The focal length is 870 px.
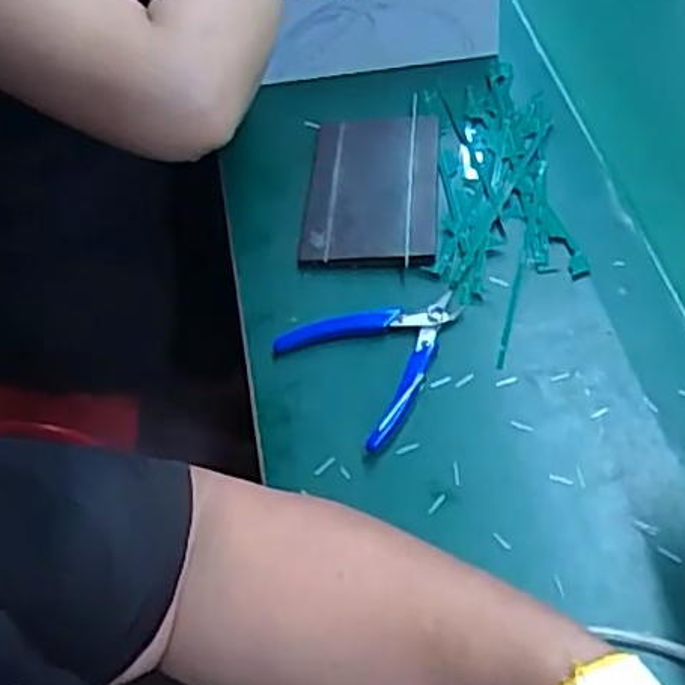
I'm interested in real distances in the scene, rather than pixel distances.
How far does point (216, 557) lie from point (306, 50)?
45.8 cm

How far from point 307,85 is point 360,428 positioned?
0.336 meters

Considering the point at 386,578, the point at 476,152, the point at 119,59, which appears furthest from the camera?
the point at 476,152

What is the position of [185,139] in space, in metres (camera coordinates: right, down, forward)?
(-0.096, -0.126, 0.534)

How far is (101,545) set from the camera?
0.383 m

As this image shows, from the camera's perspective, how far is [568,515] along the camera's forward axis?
1.655ft

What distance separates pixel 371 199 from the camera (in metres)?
0.647

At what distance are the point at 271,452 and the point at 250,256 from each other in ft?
0.516

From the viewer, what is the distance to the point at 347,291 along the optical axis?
606mm

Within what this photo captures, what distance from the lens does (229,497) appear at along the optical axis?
1.502 feet

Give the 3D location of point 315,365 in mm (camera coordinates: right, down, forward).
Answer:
(-17, 14, 578)

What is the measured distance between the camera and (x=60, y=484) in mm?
370

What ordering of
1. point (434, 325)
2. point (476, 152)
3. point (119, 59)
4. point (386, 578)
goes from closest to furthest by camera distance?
1. point (386, 578)
2. point (119, 59)
3. point (434, 325)
4. point (476, 152)

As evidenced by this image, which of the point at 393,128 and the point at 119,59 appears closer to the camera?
the point at 119,59

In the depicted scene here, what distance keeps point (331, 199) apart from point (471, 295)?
13.5 centimetres

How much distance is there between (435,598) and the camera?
1.355 ft

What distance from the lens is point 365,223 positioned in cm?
63.5

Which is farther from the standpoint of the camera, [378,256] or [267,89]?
[267,89]

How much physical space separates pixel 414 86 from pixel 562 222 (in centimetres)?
19.5

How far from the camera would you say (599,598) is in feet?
1.582

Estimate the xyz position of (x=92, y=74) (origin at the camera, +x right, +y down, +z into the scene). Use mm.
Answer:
(-148, -160, 516)

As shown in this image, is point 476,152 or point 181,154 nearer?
point 181,154

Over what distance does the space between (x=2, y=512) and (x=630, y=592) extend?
331 millimetres
